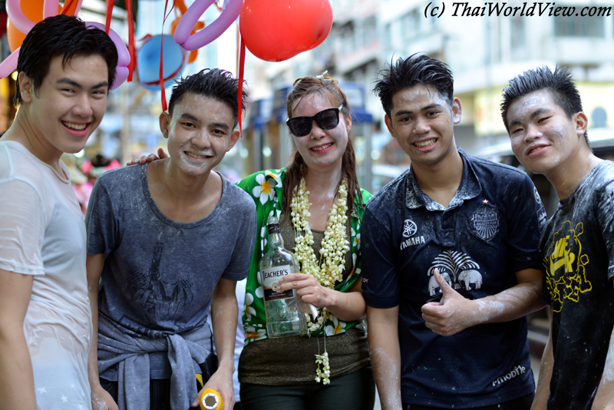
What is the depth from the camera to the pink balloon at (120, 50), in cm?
251.4
